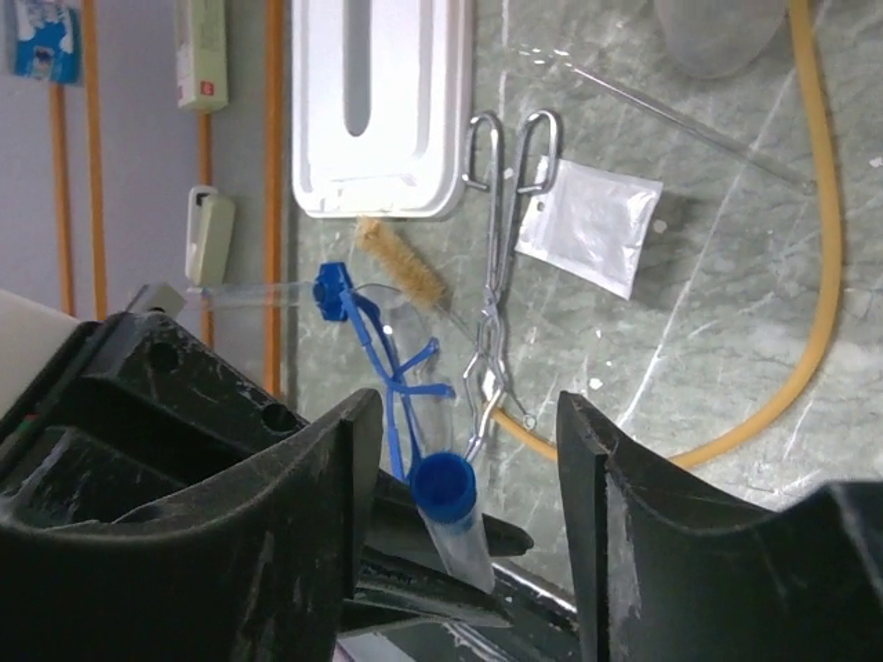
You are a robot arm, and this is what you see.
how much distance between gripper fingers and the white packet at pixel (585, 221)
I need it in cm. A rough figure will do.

20 cm.

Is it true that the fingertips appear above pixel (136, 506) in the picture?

Yes.

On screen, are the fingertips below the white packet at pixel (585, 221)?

Yes.

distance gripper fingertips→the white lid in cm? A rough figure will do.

33 cm.

